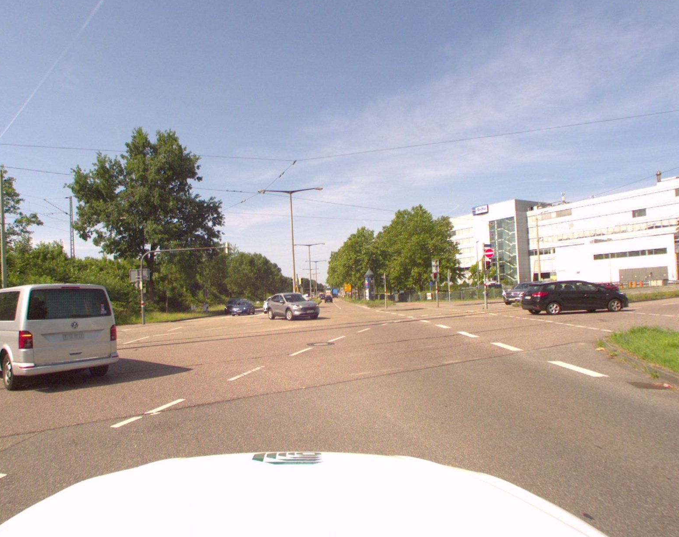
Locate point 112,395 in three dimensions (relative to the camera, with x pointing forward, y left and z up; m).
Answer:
(6.55, 3.85, -2.11)

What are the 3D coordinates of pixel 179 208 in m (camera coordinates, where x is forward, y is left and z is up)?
(50.21, 19.95, 7.29)

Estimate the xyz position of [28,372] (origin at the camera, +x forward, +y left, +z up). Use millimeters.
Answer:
(6403, 5286, -1723)

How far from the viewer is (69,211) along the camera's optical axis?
46348mm

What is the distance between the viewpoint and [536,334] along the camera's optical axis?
1383 cm

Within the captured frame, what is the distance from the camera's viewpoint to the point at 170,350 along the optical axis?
12.4 m

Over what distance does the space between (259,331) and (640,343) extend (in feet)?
43.4

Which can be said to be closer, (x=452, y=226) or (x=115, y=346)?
(x=115, y=346)

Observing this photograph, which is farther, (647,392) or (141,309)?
(141,309)

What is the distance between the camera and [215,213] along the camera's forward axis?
50.0 m

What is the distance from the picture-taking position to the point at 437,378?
7.52 metres

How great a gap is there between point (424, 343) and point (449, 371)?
4007mm

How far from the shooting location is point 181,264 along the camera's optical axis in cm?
4205

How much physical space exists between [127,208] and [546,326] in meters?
40.3

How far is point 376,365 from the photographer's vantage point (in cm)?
885

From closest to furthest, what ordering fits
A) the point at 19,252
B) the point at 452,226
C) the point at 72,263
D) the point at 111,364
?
the point at 111,364 → the point at 19,252 → the point at 72,263 → the point at 452,226

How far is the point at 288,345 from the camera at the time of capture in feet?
41.5

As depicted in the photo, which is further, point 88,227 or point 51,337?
point 88,227

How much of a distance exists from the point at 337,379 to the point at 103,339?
4473mm

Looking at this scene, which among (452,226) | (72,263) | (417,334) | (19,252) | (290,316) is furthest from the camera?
(452,226)

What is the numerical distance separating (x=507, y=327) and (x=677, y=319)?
20.4ft

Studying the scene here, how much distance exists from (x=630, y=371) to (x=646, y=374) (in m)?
0.29

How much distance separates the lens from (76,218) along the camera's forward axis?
46766mm
